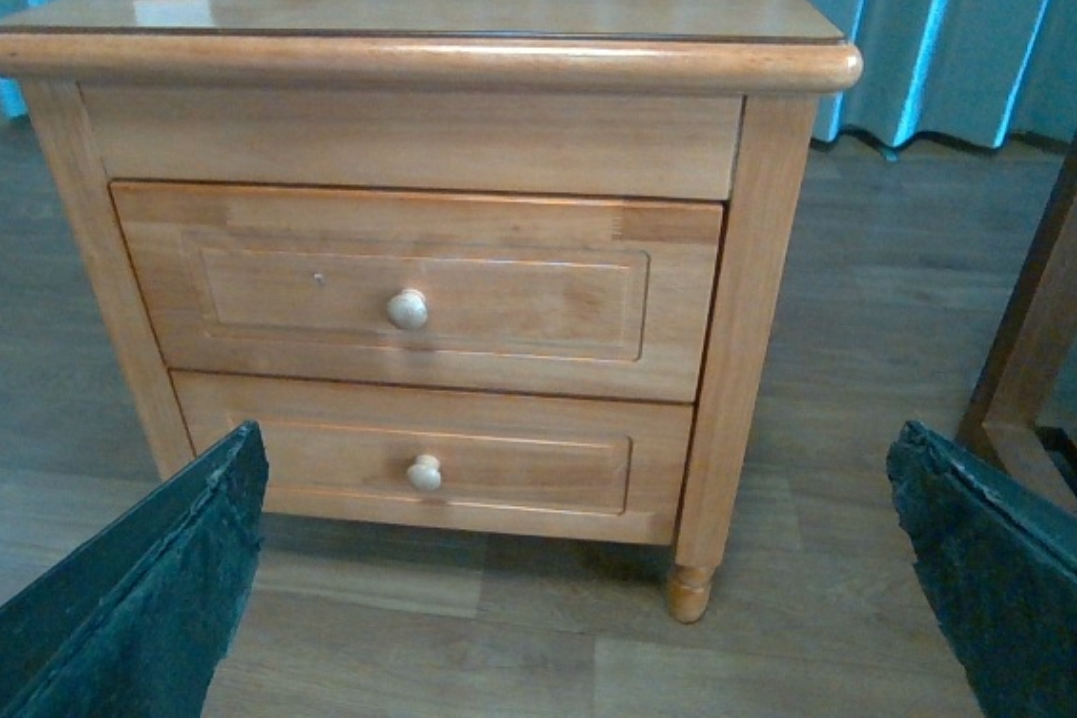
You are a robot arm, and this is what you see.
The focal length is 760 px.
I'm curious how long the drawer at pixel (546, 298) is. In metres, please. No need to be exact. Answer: 0.37
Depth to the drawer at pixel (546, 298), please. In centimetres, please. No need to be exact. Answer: 47
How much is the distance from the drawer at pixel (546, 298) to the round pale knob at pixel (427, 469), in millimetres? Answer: 168
